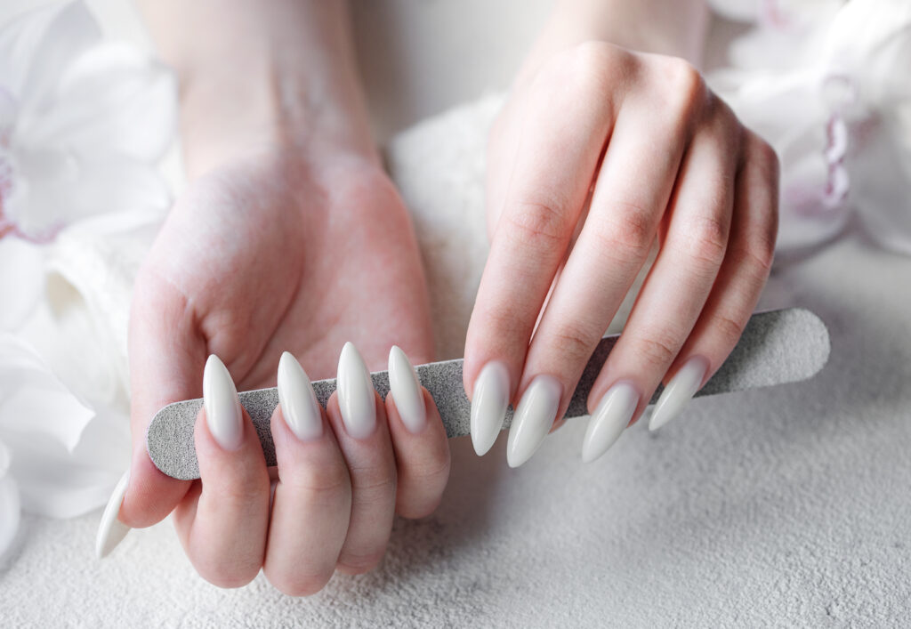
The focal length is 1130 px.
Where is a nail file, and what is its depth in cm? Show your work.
Pixel: (742, 368)
Endpoints: (146, 439), (824, 341)
Apparent span = √((824 − 146)² + (439 − 341)²) = 685 px
Real span ≈ 17.6 cm
Depth = focal length × real span ÷ apparent span = 1130 × 17.6 ÷ 685 = 29.0 cm
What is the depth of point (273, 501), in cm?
27.7
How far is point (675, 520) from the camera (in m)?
0.30
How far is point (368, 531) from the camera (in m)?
0.28
